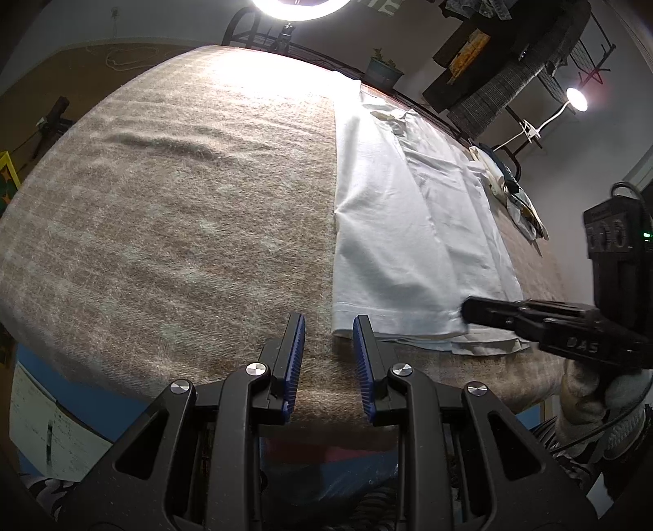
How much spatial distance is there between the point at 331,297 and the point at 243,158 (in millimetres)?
146

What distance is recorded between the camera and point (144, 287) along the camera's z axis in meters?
0.124

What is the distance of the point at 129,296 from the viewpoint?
4.60 inches

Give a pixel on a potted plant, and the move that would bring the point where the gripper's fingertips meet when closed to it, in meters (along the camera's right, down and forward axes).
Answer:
(383, 69), offset (0.211, -0.753, 0.610)

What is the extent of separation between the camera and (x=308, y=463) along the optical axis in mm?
112

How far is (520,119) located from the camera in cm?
72.7

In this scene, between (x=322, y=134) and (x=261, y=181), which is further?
(x=322, y=134)

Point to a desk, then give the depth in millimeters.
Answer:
(163, 211), 153 millimeters

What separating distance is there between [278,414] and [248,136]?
0.804ft

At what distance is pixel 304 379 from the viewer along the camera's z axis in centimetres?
13.8

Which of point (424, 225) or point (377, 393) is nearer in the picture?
point (377, 393)

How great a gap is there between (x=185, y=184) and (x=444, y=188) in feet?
1.088

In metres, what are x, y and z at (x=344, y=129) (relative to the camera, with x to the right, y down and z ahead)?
(0.022, -0.169, 0.297)

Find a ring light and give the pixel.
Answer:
[302,8]

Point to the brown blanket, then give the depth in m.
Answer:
(184, 196), 0.165 m

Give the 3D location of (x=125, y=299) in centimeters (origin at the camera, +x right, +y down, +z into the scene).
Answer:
(-12.2, 2.4, 11.5)

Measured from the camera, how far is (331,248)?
19.4cm

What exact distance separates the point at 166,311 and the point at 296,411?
9.5 centimetres

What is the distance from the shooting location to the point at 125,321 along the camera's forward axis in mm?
108

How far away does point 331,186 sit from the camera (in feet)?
0.763
